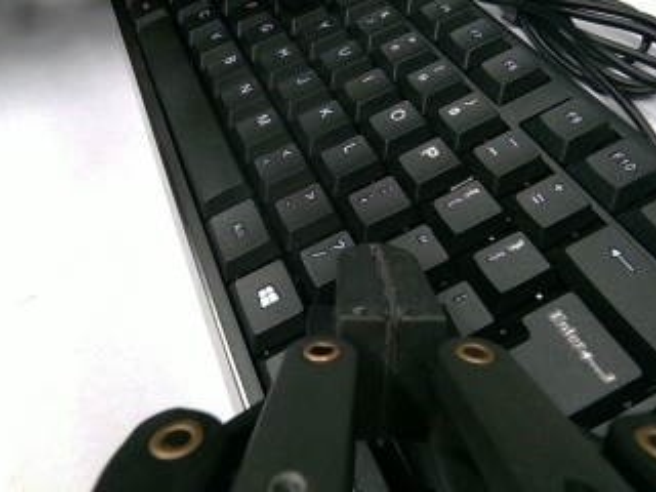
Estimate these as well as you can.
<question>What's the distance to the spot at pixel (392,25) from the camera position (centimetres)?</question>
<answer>16.1 cm</answer>
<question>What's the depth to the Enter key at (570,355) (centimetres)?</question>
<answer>9.5 cm</answer>
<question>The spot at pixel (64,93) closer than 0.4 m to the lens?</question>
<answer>Yes</answer>
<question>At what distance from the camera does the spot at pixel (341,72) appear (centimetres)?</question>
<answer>15.4 cm</answer>
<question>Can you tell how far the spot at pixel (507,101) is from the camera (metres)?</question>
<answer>0.138 m</answer>
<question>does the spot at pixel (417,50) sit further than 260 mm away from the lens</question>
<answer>No</answer>
